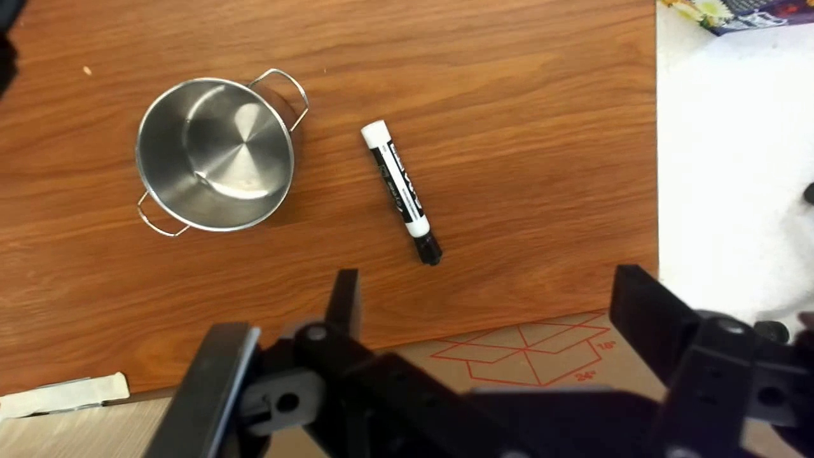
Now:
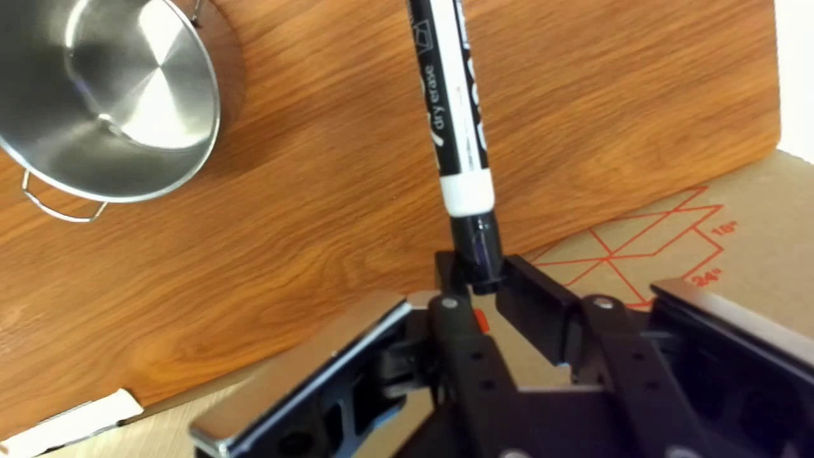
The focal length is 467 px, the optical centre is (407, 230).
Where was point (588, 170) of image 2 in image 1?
[521, 281]
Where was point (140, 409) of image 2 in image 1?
[127, 395]
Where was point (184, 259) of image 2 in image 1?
[211, 278]
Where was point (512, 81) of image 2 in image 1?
[479, 208]
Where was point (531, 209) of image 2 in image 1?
[477, 300]
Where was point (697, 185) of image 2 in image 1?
[597, 310]
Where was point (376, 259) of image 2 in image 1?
hidden
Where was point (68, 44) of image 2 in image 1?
[190, 115]
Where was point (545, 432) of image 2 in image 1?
on the gripper
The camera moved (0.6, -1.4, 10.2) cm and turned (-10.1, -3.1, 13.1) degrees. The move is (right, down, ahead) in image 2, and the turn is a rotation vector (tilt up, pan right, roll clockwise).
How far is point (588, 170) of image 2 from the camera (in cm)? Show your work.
Match in image 1: (521, 281)
Lens distortion: small
Corrected for the turn = (521, 281) rotated by (10.1, 3.1, -13.1) degrees = (547, 169)
Shift in x = 547 - 588 = -41 px
Pixels from centre = 547 - 407 = 140 px
Depth = (focal length * move right - pixels from centre * move ahead) / shift = (467 * 0.6 - 140 * 10.2) / (-41) = (280.2 - 1428) / (-41) = -1147.8 / (-41) = 28.0 cm
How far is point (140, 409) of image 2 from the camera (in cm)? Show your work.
Match in image 1: (127, 395)
Lens distortion: small
Corrected for the turn = (127, 395) rotated by (10.1, 3.1, -13.1) degrees = (206, 355)
Shift in x = 206 - 140 = 66 px
Pixels from centre = 206 - 407 = -201 px
Depth = (focal length * move right - pixels from centre * move ahead) / shift = (467 * 0.6 - (-201) * 10.2) / 66 = (280.2 - (-2050.2)) / 66 = 2330.4 / 66 = 35.3 cm
